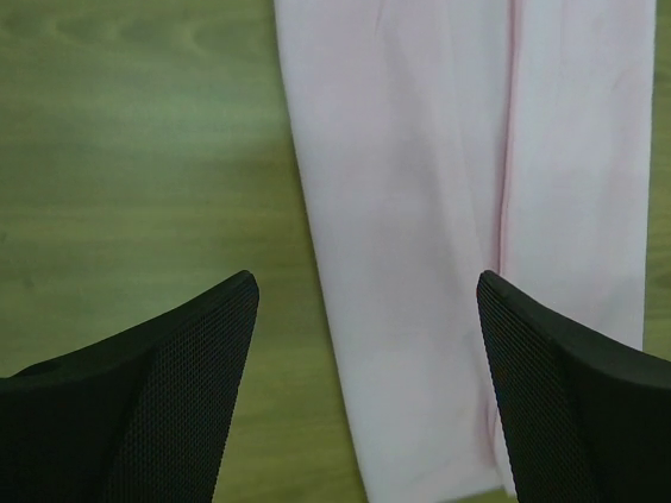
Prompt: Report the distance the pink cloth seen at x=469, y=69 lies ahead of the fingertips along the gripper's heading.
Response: 0.170m

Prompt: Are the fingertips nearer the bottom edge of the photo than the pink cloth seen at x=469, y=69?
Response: yes

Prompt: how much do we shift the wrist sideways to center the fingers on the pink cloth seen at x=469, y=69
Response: right by 0.058m

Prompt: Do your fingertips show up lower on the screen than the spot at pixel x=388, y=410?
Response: no

